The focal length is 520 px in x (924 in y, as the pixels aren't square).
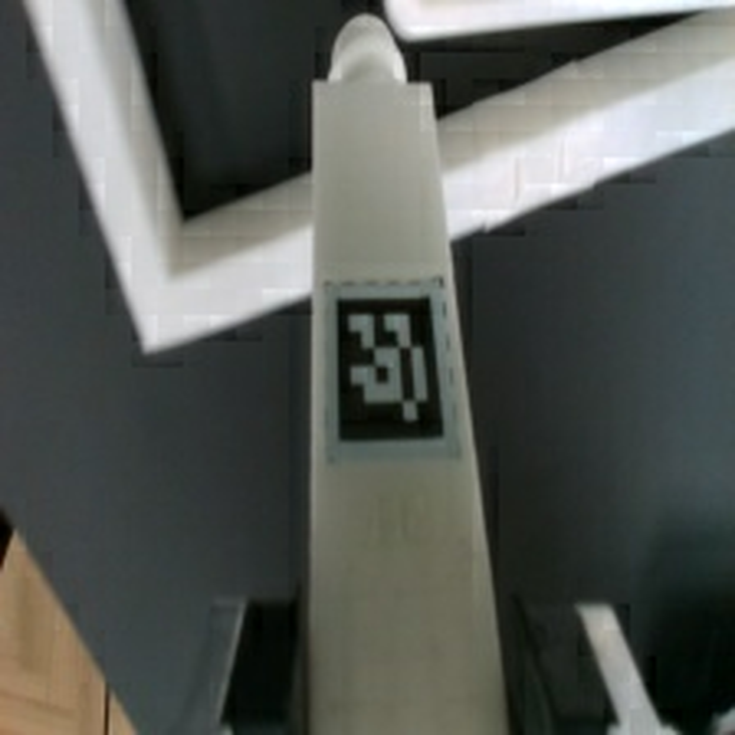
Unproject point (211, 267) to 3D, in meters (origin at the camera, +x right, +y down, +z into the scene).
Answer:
(-0.077, -0.026, 0.249)

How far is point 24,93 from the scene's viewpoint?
0.242 m

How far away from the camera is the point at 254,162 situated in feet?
0.860

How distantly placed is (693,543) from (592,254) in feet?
0.653

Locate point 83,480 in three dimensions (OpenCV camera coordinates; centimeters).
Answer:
(-18.6, 4.3, 33.5)

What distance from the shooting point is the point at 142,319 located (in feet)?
0.840

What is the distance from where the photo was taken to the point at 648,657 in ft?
1.507

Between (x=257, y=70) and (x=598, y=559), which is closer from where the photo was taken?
(x=257, y=70)

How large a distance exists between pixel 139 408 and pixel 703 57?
12.38 inches

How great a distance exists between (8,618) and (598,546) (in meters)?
1.637

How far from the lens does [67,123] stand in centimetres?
24.8

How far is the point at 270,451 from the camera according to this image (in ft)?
1.102

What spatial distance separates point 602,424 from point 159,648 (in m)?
0.342

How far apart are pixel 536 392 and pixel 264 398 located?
172mm

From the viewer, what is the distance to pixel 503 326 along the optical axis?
310mm

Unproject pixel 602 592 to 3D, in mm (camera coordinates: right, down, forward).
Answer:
(184, 104, 418)

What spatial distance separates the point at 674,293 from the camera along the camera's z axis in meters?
0.311

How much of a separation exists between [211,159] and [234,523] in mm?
156

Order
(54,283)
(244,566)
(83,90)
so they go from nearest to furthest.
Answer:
(83,90), (54,283), (244,566)

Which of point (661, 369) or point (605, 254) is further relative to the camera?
point (661, 369)

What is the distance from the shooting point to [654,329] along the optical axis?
0.320 meters

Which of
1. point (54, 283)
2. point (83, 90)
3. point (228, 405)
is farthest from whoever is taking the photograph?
point (228, 405)

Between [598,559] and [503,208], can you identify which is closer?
[503,208]
